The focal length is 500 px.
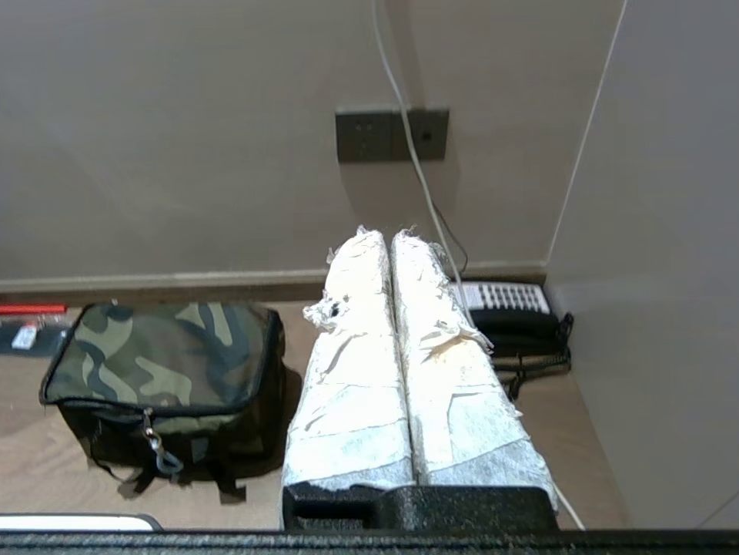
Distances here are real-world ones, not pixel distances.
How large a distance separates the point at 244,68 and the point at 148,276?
1.601 ft

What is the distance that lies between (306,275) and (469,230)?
331 mm

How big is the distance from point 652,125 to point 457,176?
12.02 inches

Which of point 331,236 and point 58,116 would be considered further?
point 331,236

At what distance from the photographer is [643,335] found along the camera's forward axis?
68.4 centimetres

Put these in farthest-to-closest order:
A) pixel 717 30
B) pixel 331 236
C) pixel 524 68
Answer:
pixel 331 236 > pixel 524 68 > pixel 717 30

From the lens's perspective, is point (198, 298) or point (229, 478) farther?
point (198, 298)

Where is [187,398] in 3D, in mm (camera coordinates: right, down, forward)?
(-255, 170, 679)

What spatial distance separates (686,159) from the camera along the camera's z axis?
0.585 m

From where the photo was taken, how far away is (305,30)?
0.690 metres

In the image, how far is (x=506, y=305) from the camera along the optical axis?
3.178 ft

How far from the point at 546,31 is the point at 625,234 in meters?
0.308

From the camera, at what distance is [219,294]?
3.344 feet

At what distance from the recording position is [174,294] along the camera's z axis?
101.4cm

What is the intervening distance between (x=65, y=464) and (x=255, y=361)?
0.381m

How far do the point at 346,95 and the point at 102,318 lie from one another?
1.703 ft

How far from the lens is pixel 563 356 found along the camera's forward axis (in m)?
0.909

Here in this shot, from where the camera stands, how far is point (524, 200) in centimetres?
91.4

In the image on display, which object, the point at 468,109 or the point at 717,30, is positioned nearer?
the point at 717,30

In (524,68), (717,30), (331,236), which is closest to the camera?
(717,30)

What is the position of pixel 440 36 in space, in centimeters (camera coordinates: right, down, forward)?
(9.9, -34.0, 70.8)

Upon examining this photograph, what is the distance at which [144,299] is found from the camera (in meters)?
1.018

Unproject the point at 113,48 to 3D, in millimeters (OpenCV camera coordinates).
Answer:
(-367, -327, 688)
